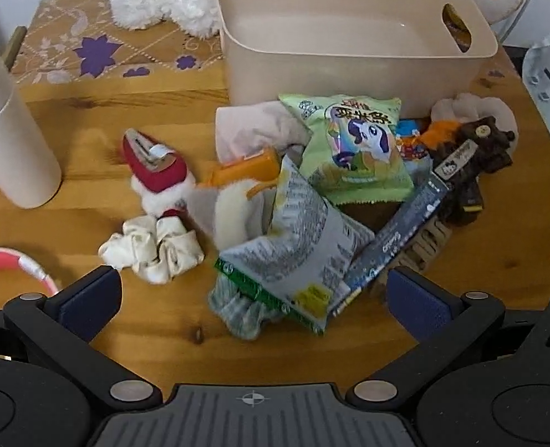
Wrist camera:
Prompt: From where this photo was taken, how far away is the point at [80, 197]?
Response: 37.8cm

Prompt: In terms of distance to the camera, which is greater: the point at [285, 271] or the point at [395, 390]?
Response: the point at [285, 271]

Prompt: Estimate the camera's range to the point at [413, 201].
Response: 34.8cm

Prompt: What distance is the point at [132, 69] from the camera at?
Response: 45.4cm

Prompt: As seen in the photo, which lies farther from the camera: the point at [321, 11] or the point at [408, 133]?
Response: the point at [321, 11]

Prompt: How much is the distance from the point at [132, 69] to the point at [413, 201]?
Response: 35.2cm

